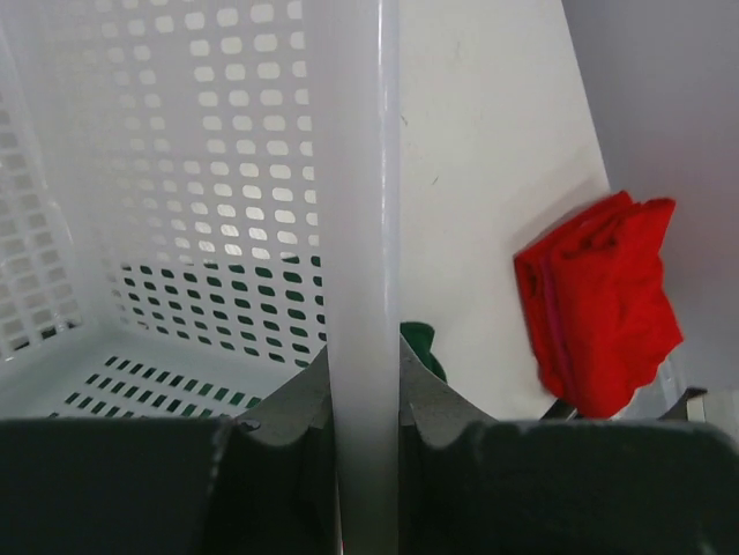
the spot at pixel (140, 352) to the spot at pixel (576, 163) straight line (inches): 21.9
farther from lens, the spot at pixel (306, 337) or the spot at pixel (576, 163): spot at pixel (576, 163)
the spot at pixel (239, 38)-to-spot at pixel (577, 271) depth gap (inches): 12.0
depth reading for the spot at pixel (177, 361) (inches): 9.2
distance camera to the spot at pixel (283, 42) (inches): 6.9
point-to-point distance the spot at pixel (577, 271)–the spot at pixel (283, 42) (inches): 16.2
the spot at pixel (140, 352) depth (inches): 9.5
